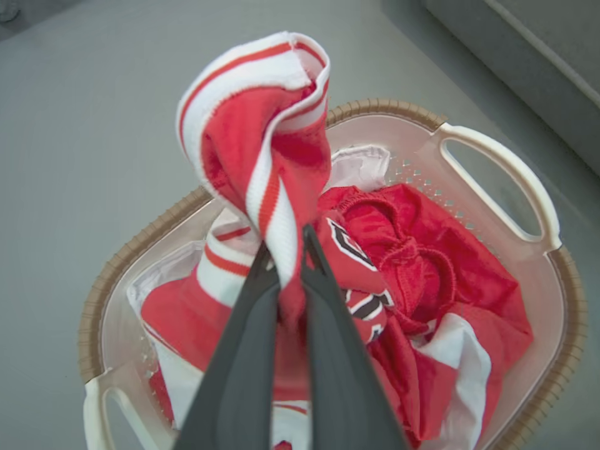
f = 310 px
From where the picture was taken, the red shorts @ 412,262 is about 25 cm away.
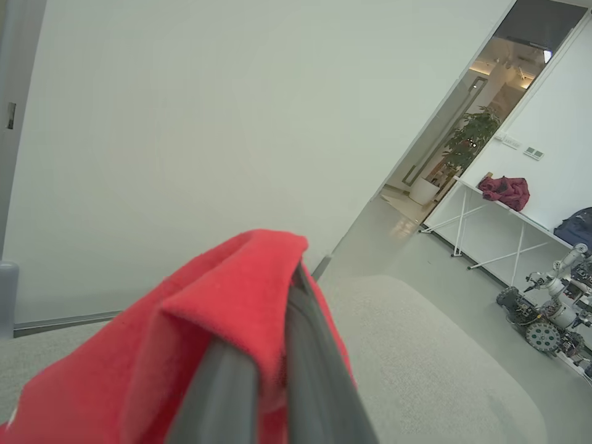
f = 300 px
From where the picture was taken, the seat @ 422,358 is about 62 cm away.
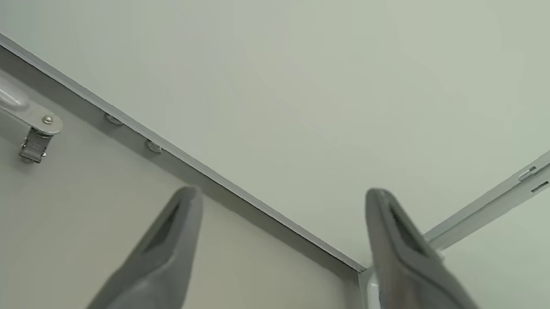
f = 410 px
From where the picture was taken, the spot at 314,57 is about 67 cm away.
